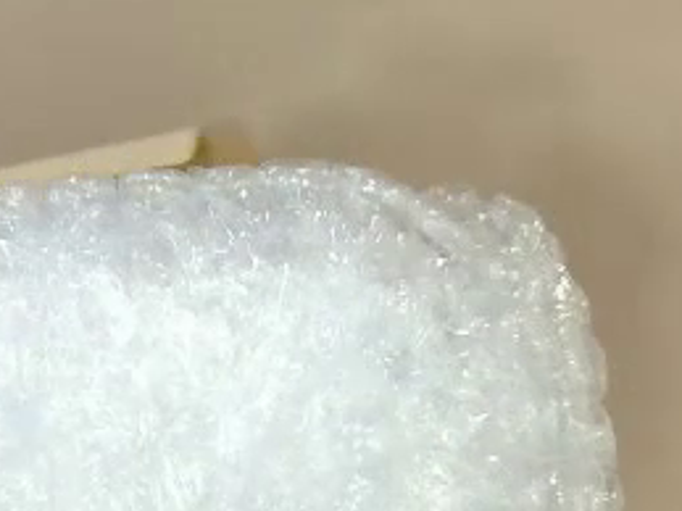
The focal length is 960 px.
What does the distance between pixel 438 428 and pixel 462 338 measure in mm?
10

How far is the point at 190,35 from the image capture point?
18.96 inches

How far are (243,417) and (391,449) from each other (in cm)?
1.6

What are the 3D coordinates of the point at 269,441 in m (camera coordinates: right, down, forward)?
(-0.007, 0.019, 0.096)

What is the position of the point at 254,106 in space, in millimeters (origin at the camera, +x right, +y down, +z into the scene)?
(-42, -76, 478)

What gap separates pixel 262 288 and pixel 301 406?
0.042 feet

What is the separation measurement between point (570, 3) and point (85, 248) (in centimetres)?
40.0

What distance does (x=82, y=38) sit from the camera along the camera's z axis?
0.490 metres

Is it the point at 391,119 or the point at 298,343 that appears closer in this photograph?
the point at 298,343

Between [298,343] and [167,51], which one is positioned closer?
[298,343]

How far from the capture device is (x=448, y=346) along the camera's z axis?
0.103m

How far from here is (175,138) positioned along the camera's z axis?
391mm

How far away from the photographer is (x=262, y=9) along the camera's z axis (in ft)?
1.562

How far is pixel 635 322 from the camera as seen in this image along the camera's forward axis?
45.4 centimetres

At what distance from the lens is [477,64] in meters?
0.462

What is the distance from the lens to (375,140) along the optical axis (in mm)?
470

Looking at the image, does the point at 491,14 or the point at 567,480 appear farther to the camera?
the point at 491,14

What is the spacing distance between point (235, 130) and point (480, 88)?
12.3cm

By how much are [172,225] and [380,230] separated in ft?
0.075

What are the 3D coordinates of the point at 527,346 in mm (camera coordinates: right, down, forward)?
(22, 10, 109)

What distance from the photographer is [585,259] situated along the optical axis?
457 millimetres
